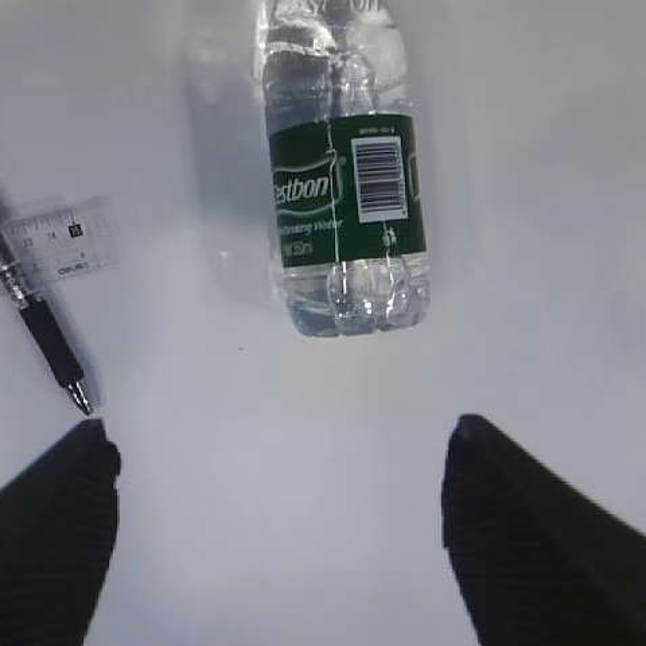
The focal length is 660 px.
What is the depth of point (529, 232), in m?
0.315
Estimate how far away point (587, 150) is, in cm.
31.5
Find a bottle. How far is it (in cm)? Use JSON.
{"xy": [339, 121], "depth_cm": 24.6}
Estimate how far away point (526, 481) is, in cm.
9.2
